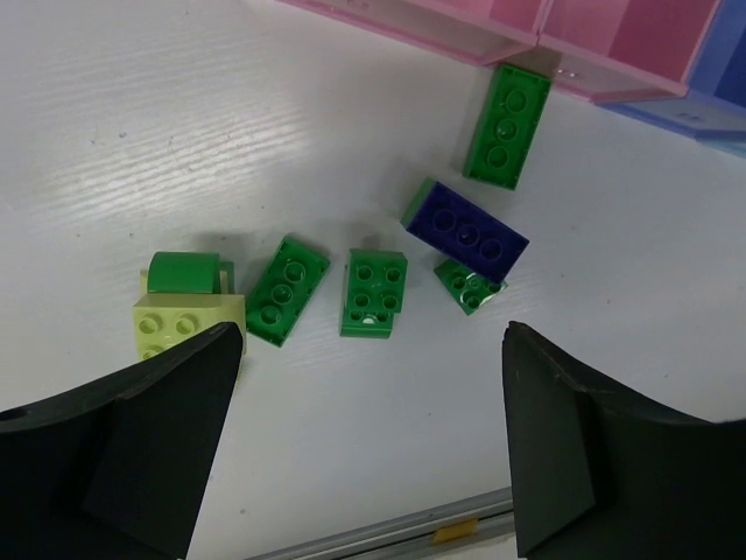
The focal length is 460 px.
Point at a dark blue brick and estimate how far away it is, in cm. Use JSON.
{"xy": [449, 222], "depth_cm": 25.5}
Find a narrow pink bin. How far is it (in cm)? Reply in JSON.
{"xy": [627, 49], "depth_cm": 24.5}
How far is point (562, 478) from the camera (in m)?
0.087
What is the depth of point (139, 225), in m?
0.266
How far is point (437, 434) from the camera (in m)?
0.336
